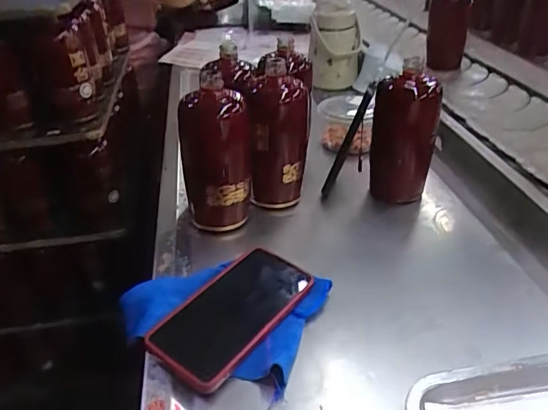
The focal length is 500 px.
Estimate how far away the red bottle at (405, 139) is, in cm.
68.9
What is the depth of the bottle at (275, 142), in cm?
67.2
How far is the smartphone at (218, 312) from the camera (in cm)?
47.9
